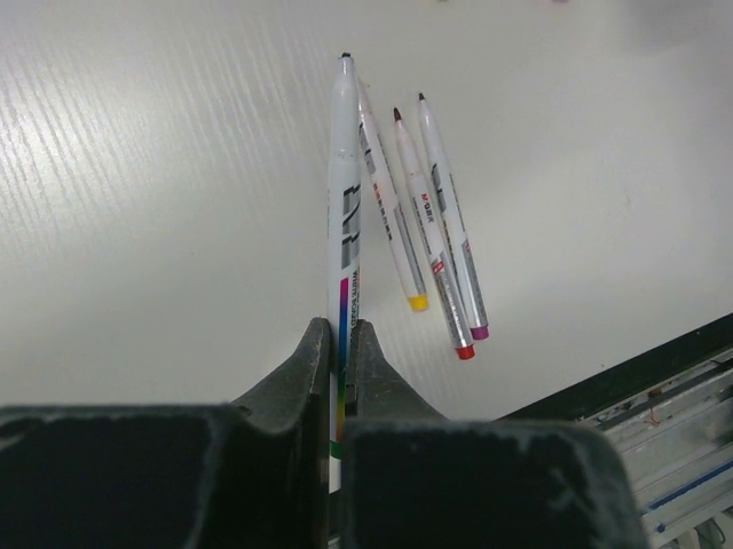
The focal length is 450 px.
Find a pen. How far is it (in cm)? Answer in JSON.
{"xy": [426, 214], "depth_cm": 22.9}
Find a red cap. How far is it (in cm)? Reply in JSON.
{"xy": [466, 353], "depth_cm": 23.9}
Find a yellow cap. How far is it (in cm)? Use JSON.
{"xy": [418, 303], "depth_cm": 23.3}
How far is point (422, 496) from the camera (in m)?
0.03
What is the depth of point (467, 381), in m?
0.25
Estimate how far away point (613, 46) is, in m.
0.26
